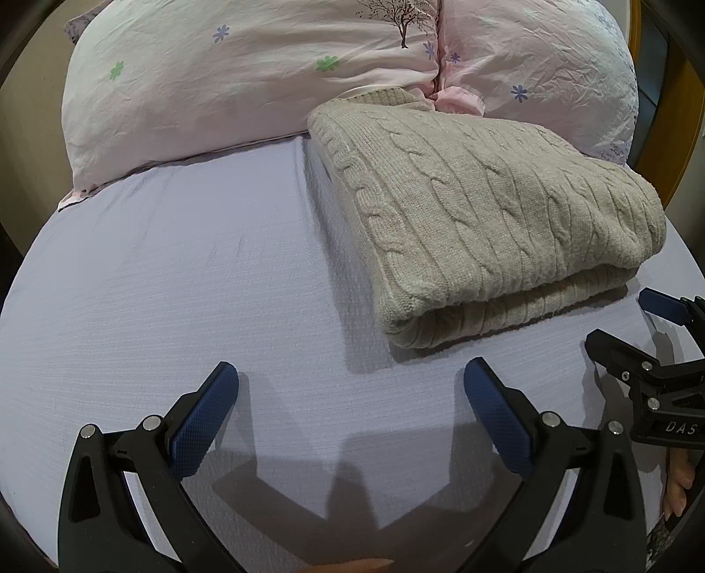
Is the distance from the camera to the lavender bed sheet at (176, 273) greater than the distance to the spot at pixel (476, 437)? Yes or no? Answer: yes
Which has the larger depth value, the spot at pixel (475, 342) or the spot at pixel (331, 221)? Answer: spot at pixel (331, 221)
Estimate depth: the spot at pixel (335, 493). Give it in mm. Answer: 81
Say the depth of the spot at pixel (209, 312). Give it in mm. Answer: 129
